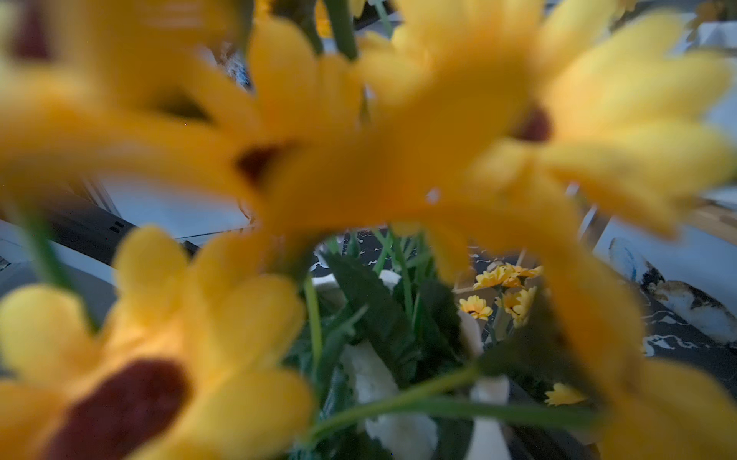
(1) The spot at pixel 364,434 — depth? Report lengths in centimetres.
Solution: 7.6
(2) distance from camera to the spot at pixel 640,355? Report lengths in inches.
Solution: 2.7
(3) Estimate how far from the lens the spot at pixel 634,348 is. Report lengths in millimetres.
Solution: 67
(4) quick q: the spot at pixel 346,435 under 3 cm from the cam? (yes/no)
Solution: no
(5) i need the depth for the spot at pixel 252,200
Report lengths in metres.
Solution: 0.068
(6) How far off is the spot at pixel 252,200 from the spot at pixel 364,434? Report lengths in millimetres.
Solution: 71
